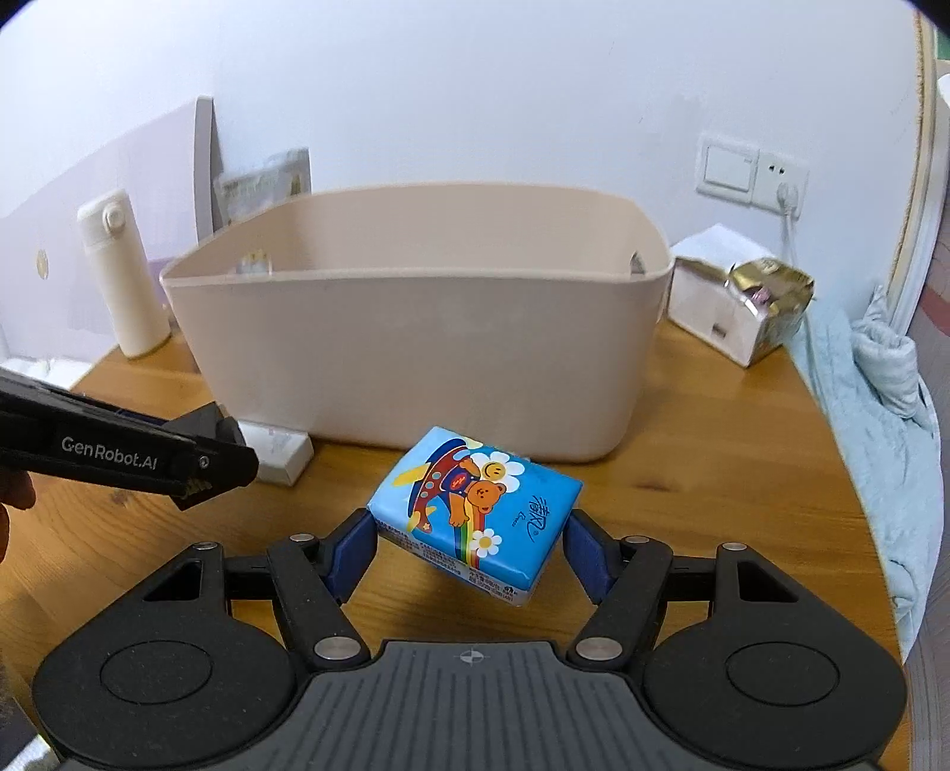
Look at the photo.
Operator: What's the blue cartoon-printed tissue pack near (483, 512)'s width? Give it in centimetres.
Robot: It's about 5.5 cm across.
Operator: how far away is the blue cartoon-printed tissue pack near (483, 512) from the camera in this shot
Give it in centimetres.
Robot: Around 12.7 cm.
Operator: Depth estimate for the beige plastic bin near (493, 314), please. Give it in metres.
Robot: Maybe 0.173 m.
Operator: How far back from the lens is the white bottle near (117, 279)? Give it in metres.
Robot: Looks like 0.318 m.
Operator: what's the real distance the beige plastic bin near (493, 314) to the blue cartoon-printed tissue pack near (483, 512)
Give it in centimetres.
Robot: Best guess: 8.2 cm.
